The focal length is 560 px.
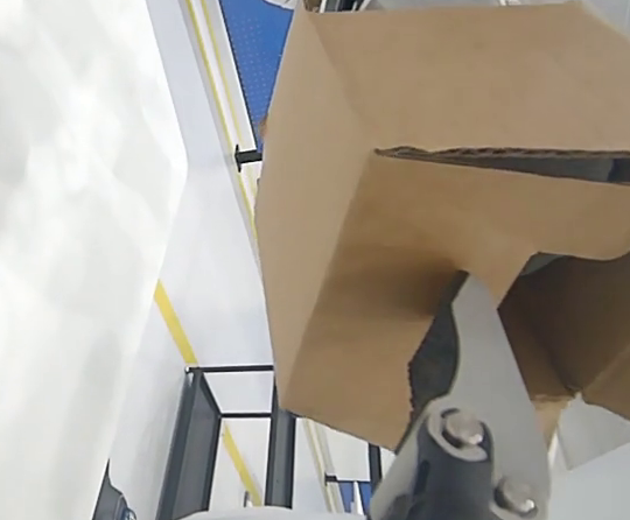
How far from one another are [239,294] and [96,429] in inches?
112.48

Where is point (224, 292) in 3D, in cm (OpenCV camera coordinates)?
(-47.2, 17.2, 298.0)

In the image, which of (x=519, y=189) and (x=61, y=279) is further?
(x=61, y=279)

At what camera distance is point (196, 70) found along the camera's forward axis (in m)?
3.031

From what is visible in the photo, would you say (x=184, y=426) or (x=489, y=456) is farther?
(x=184, y=426)

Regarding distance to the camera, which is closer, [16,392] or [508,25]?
[508,25]

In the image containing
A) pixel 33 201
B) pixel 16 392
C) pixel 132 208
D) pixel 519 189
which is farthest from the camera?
pixel 132 208

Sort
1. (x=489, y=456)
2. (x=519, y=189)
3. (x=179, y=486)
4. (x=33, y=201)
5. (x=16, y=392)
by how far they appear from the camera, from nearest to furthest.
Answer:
(x=489, y=456)
(x=519, y=189)
(x=16, y=392)
(x=33, y=201)
(x=179, y=486)

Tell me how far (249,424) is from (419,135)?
296.8 centimetres

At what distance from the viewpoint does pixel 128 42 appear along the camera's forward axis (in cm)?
53.0

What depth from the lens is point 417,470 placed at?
0.087m

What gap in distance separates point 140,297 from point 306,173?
0.405 m

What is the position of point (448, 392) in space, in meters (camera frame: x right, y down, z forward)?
(0.021, 0.022, 0.101)

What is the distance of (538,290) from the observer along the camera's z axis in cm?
18.2

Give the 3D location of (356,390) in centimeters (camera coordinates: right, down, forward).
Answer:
(1.0, 3.4, 15.5)

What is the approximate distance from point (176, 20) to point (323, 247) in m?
3.027

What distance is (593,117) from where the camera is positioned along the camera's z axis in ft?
0.406

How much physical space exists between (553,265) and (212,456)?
2.286 metres

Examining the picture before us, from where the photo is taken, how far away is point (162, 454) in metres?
1.980

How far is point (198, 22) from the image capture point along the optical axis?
3.057m

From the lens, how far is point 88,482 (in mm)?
378

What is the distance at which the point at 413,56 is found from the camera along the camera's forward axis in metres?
0.143

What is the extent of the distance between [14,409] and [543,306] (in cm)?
27.1
